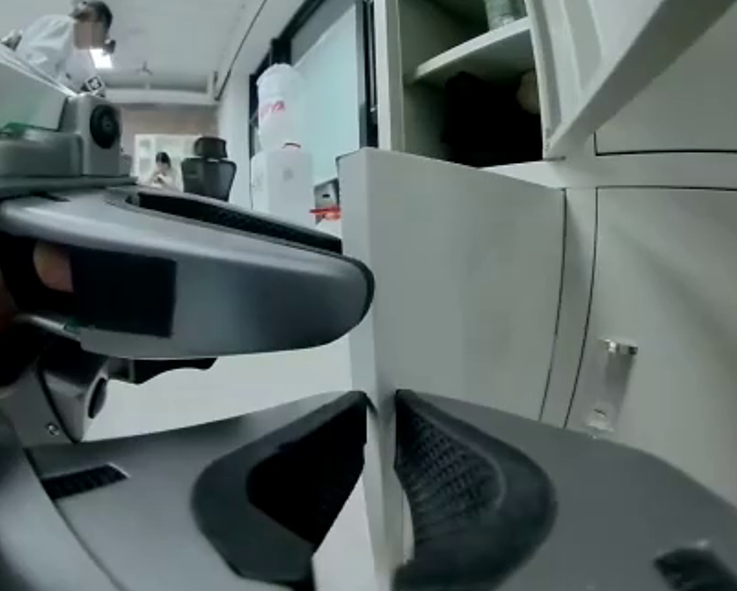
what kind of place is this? it looks like an indoor office or lab room with pale built-in cabinets.
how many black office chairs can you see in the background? there's one black office chair.
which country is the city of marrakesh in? morocco
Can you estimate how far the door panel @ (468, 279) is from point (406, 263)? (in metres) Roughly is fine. The distance is about 0.04 metres.
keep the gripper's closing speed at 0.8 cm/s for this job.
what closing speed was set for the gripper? the closing speed was set at 0.8 cm/s.
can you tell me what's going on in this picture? a grey gripper with black textured pads is at the edge of an open pale cabinet door, with another grey gripper device on the left and a room with people behind.
